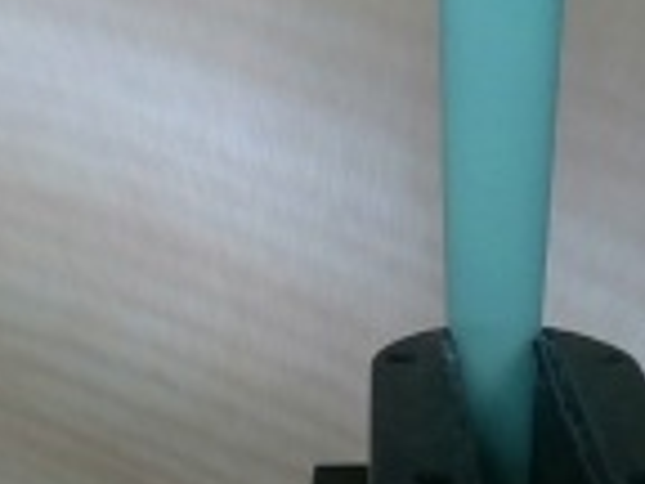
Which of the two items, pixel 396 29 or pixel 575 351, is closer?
pixel 575 351

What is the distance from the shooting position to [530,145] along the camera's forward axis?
0.088m

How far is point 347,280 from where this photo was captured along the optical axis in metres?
0.157

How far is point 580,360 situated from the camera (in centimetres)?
9.4

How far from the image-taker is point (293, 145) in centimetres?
16.2

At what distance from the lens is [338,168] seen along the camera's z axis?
0.528 ft

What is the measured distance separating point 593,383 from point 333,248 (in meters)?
0.074

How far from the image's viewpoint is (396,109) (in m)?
0.162

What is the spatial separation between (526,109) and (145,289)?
0.090 meters

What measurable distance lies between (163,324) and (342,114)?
0.147ft

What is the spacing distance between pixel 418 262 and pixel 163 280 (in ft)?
0.136

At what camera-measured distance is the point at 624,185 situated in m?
0.155

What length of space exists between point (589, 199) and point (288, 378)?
0.184ft

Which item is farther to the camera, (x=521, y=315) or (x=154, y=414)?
(x=154, y=414)

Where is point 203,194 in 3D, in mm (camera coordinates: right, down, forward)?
(-19, -7, 163)

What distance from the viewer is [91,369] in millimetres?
159

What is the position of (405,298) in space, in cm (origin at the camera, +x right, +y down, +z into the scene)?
(1.4, 0.9, 15.6)

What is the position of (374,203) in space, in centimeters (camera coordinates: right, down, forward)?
(0.9, -0.6, 15.9)

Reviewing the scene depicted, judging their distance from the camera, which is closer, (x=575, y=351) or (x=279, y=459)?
(x=575, y=351)

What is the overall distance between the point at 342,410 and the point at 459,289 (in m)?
0.064

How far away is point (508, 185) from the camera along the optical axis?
8.9 cm
